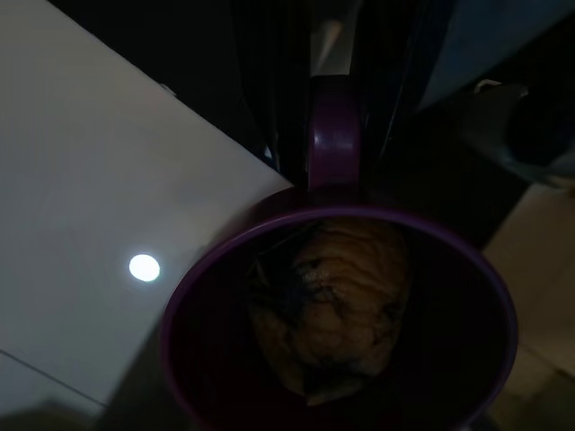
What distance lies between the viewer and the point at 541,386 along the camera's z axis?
852 millimetres

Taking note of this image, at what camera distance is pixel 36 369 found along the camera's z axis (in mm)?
665

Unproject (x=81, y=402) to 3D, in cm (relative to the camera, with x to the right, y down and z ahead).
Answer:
(-40.5, 35.3, 69.2)

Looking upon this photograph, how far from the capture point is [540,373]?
855 mm

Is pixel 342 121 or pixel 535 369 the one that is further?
pixel 535 369

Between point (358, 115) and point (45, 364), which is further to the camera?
point (45, 364)

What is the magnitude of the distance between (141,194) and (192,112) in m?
0.173

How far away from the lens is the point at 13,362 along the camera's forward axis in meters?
0.655

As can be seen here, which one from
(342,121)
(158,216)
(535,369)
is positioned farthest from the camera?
(535,369)

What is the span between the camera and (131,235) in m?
0.658

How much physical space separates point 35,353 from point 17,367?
1.66 inches

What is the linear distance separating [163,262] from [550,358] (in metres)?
0.922

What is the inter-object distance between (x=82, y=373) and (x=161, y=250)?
28.6 cm

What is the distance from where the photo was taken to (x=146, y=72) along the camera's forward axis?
0.602 meters

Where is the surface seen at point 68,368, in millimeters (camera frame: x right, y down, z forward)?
(-417, 278, 673)

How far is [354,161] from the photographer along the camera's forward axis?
0.078 meters

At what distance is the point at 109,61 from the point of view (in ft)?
1.938
